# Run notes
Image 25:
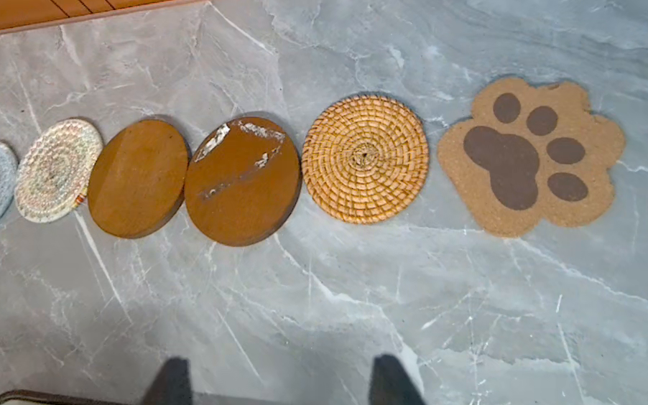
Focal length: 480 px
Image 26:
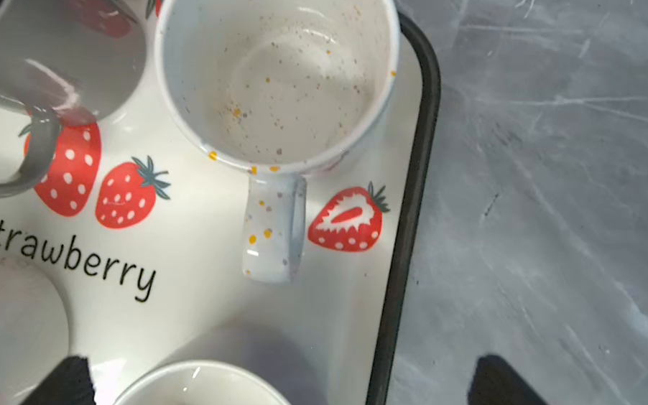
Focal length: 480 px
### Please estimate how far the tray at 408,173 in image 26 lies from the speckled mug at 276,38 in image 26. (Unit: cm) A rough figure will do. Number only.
10

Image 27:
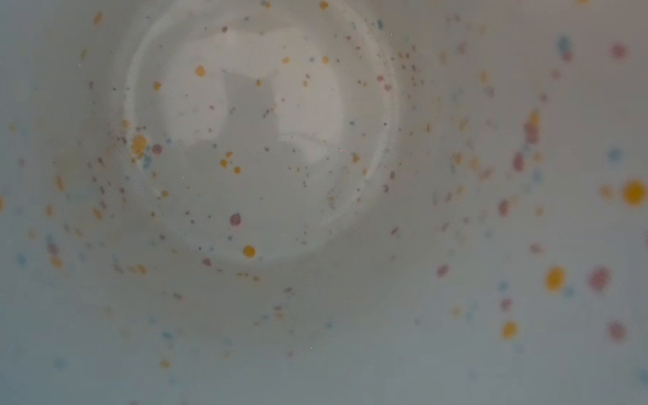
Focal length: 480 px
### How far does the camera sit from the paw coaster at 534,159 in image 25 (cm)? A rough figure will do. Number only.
37

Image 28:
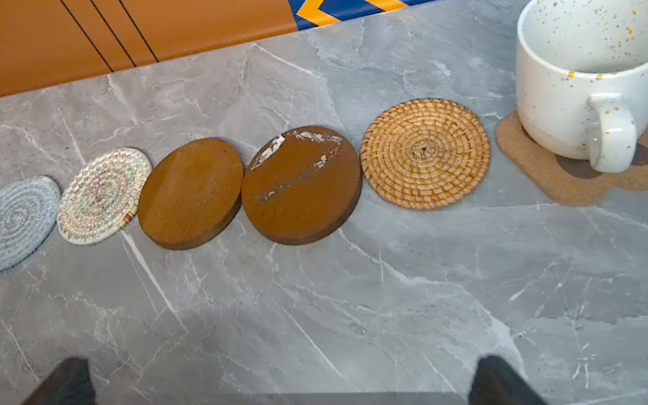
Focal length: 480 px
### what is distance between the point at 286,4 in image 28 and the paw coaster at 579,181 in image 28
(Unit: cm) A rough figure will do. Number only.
36

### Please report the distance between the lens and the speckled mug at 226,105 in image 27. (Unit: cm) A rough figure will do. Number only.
13

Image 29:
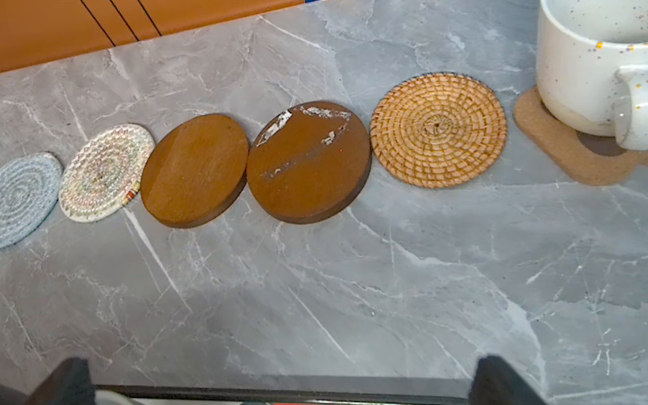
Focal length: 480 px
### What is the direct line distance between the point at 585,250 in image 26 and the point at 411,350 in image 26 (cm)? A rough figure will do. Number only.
10

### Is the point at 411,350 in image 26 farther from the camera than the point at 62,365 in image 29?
yes

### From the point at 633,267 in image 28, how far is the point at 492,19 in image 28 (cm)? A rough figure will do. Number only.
26

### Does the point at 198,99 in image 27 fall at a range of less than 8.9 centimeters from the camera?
no

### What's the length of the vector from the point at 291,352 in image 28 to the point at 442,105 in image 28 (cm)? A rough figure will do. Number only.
23

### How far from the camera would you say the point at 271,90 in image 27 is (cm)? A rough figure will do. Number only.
13

